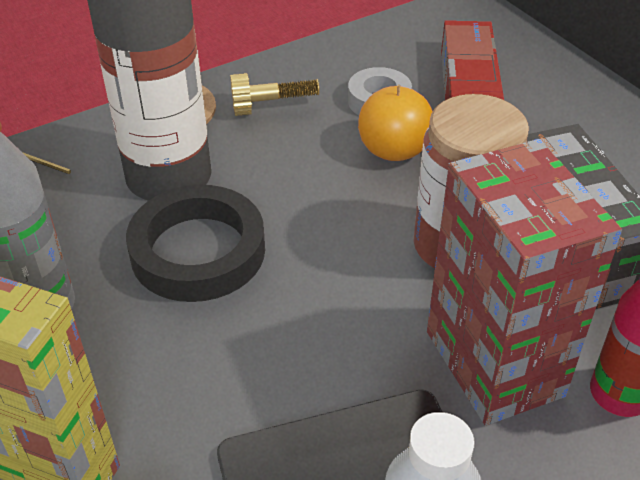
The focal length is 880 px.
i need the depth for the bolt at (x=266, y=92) About 82.4 cm.
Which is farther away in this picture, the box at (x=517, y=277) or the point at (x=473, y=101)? The point at (x=473, y=101).
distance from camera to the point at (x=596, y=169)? About 66.4 cm.
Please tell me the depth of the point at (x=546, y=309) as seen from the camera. About 52.0 cm.
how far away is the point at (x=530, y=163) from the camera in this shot About 53.2 cm.
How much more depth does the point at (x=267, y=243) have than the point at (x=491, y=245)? About 20.7 cm.
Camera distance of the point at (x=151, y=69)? About 65.7 cm.
